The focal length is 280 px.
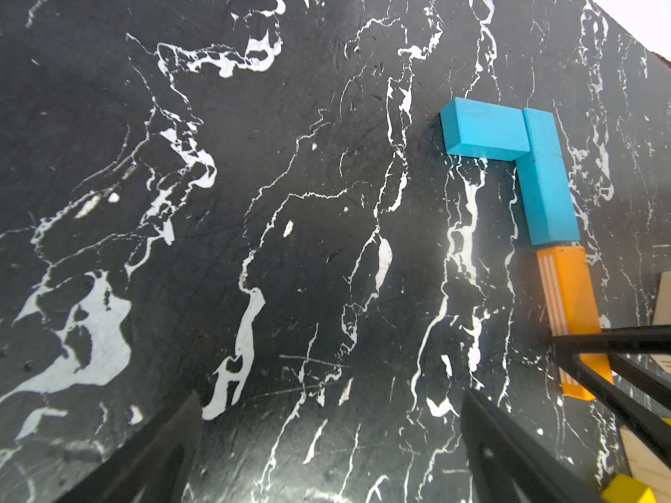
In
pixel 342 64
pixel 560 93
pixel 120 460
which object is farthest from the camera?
pixel 560 93

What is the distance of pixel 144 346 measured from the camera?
11.3 centimetres

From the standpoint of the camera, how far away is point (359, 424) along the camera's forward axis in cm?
13.6

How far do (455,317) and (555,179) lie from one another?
4.69 inches

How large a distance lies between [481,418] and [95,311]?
141mm

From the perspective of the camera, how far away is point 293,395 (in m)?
0.128

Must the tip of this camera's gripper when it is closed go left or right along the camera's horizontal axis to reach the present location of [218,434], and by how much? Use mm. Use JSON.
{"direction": "left", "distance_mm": 47}

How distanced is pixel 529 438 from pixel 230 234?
0.411 feet

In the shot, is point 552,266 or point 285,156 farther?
point 552,266

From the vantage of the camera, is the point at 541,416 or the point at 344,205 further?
the point at 541,416

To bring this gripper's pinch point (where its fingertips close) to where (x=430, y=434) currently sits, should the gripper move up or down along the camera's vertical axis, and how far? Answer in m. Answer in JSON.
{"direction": "down", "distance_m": 0.040}

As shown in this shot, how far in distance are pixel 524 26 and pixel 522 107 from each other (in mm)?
81

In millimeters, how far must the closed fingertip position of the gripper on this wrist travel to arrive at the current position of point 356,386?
46

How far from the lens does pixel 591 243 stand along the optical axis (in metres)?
0.220

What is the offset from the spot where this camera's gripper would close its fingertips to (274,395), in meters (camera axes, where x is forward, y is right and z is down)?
(0.029, -0.026, 0.011)

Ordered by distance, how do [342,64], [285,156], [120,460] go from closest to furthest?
[120,460] < [285,156] < [342,64]

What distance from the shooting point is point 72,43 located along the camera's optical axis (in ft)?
0.398

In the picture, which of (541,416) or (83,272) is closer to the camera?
(83,272)

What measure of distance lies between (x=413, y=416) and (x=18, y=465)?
0.155m

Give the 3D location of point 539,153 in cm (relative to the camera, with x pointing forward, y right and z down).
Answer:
(19.4, 14.0, -6.3)

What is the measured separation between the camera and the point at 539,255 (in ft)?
0.630

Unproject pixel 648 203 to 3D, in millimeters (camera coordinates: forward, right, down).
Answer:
(257, 282, -41)

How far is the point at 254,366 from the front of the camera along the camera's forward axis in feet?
0.410

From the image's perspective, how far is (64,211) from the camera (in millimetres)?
111

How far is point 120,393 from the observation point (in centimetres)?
10.8

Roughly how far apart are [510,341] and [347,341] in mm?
108

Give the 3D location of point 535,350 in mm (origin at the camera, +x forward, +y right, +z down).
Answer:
(182, 126, 59)
